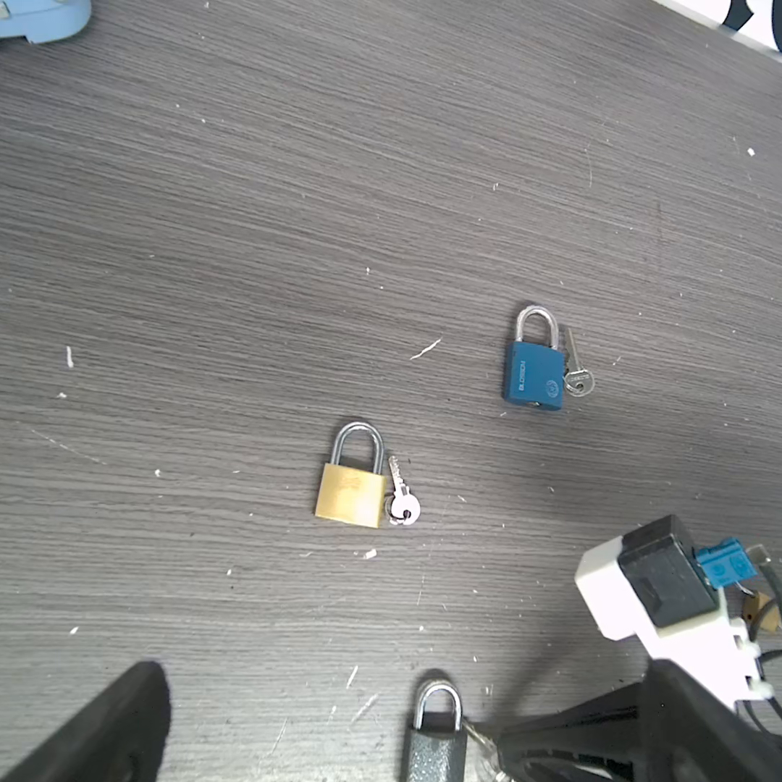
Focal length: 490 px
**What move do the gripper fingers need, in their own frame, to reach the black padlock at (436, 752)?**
0.021 metres to the right, then 0.168 metres down, then 0.088 metres forward

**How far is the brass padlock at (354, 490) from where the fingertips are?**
0.168 metres

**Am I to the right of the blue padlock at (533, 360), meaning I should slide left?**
no

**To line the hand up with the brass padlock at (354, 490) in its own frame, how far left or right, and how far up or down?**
0.021 metres to the left, then 0.062 metres down

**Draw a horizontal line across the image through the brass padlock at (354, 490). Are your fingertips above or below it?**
below

